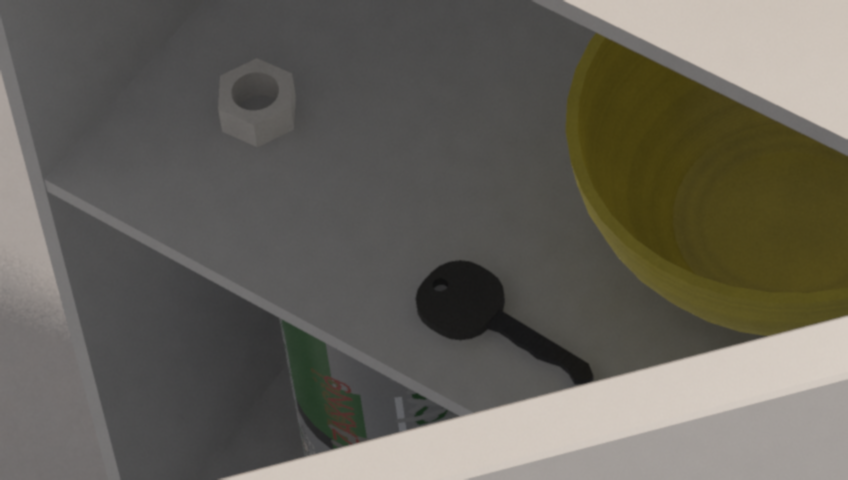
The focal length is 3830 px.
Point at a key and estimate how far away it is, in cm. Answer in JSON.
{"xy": [483, 312], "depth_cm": 97.6}
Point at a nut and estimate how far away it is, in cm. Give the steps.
Position in the image: (250, 86)
Edge pixels: (255, 145), (258, 59)
Size in pixels = √((258 - 255)² + (145 - 59)²) = 86 px
Actual size ≈ 2.4 cm
Depth = focal length × actual size / size in pixels = 3830 × 2.4 / 86 = 106.9 cm
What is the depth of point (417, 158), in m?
1.010
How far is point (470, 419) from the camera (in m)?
0.737
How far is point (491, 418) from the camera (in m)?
0.737
